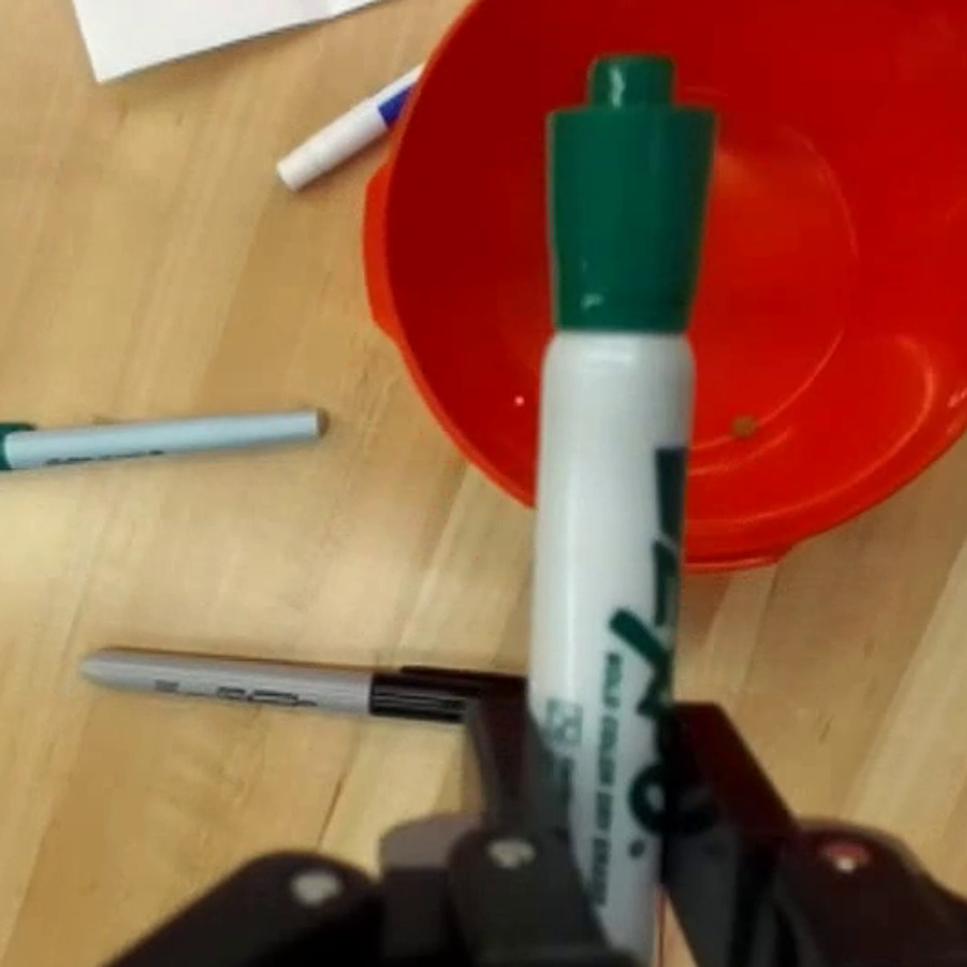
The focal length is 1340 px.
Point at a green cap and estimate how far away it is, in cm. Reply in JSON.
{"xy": [627, 142], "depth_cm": 14.1}
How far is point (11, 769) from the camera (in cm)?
39.9
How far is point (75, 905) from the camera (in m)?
0.401
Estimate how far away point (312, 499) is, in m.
0.379
